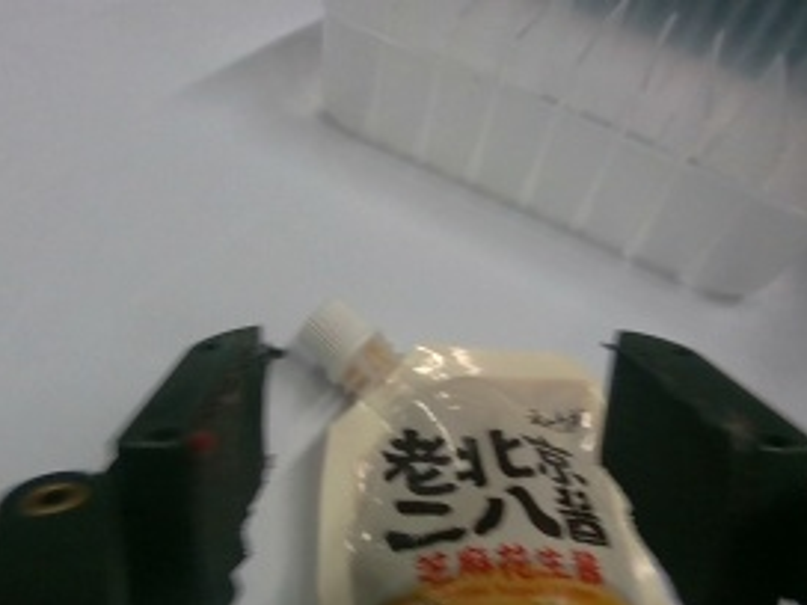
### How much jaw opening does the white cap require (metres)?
approx. 0.026 metres

